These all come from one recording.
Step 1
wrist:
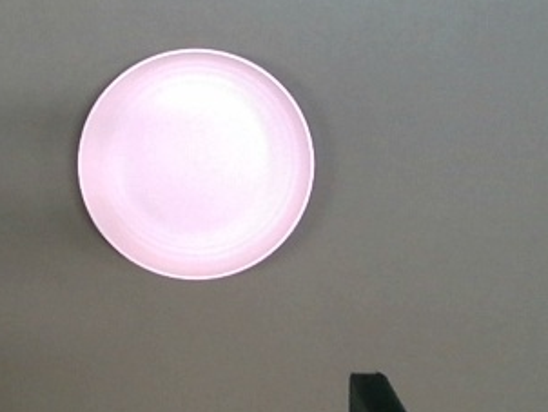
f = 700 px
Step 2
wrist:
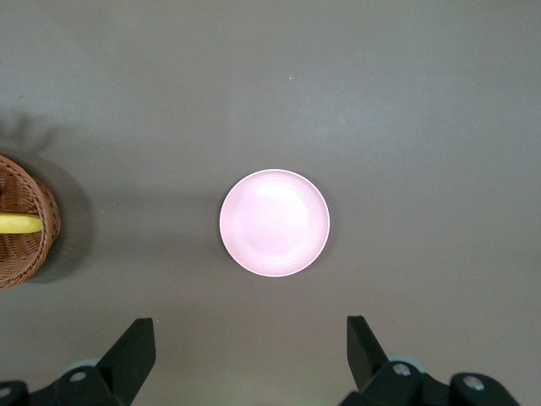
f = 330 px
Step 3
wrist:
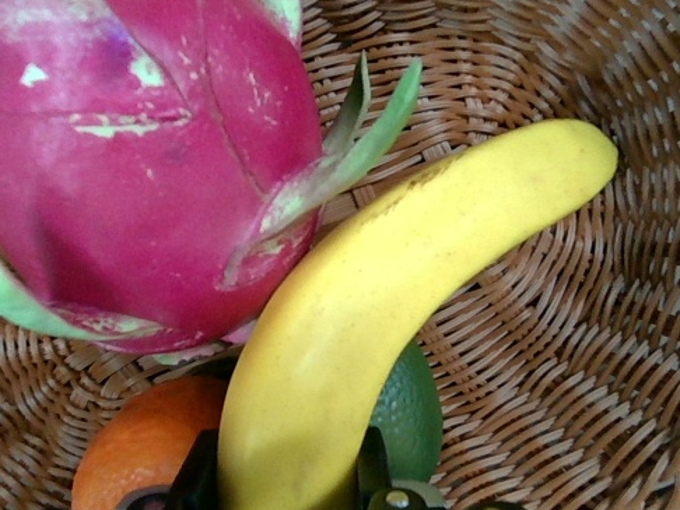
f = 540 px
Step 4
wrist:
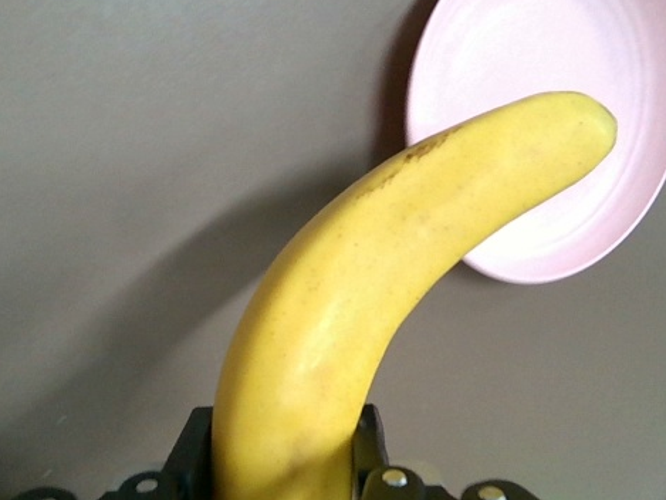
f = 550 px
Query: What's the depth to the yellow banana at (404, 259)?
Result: 5.5 inches.
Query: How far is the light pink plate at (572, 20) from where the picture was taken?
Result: 12.0 inches.
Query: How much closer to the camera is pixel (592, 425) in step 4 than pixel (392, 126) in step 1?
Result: 7.6 inches.
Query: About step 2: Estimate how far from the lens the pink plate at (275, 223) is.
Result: 23.6 inches.
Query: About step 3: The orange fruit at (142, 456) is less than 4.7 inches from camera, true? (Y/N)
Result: N.
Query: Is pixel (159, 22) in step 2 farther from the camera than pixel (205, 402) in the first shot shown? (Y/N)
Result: N.
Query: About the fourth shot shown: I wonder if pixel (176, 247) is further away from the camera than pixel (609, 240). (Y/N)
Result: N.
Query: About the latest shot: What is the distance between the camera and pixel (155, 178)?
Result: 9.7 inches.
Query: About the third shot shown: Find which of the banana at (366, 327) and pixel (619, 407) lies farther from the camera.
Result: Pixel (619, 407).
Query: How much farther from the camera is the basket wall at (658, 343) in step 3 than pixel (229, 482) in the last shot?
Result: 2.3 inches.
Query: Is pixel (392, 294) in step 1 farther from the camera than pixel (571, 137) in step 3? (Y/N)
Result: Y.
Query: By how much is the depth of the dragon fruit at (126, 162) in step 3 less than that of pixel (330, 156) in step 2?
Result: 18.8 inches.
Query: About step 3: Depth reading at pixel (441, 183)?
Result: 5.8 inches.
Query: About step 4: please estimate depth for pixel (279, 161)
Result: 10.6 inches.
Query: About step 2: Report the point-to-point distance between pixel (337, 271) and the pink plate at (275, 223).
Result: 5.9 inches.
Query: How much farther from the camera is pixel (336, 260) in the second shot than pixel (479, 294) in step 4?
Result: 10.9 inches.
